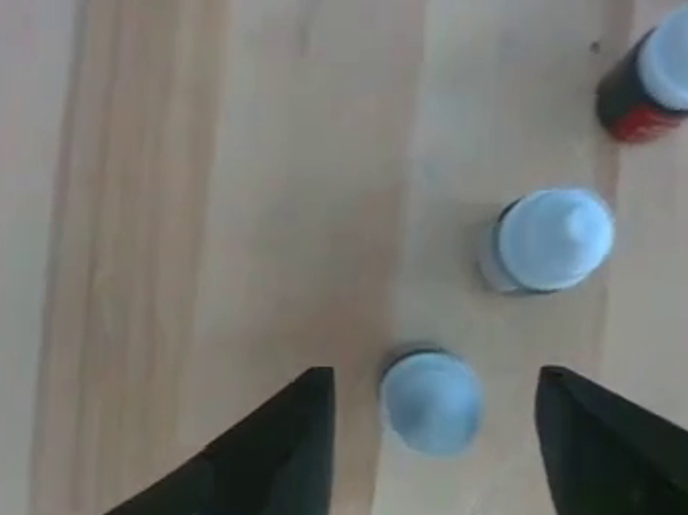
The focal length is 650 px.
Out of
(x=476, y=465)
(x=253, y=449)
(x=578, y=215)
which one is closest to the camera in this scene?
(x=253, y=449)

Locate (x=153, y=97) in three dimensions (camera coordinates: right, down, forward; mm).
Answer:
(-42, -35, 150)

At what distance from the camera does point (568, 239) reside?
0.10m

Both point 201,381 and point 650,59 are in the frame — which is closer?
point 650,59

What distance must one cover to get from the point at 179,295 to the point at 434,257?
2.21 inches

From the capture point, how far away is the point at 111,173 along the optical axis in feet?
0.49

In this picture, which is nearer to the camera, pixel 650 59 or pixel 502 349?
pixel 650 59

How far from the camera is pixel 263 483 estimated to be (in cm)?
6.6

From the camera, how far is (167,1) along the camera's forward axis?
152 millimetres

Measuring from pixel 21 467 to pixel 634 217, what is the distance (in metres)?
0.14

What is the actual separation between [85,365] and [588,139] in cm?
12.1

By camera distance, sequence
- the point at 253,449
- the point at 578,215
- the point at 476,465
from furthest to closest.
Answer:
the point at 476,465
the point at 578,215
the point at 253,449

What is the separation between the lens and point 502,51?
0.477ft

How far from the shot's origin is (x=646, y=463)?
0.232 ft

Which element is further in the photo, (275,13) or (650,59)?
(275,13)

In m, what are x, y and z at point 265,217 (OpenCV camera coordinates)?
(-0.017, -0.009, 0.145)

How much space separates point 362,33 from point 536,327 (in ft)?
0.25

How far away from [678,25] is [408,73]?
0.188ft

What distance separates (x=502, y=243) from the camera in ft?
0.37

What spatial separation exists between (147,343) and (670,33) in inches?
4.68

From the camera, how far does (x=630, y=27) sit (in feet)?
0.47

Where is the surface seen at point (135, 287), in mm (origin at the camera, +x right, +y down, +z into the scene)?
(-45, 7, 146)

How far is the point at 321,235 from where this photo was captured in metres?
0.14
